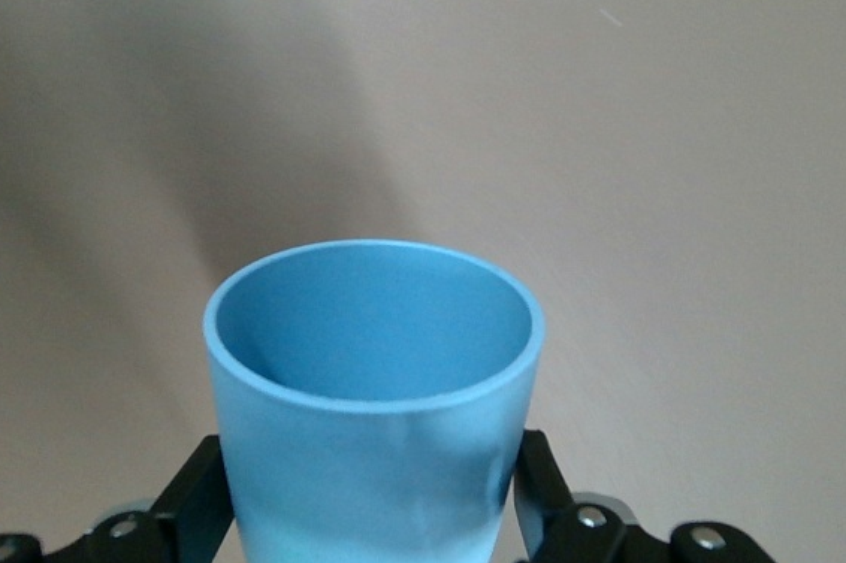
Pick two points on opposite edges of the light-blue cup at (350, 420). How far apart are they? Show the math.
True span ≈ 6.9 cm
Endpoints: (218, 420), (523, 420)
Span in pixels = 523 - 218 = 305 px
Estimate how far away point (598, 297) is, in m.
0.29
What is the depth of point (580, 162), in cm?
28.6
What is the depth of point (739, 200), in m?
0.29
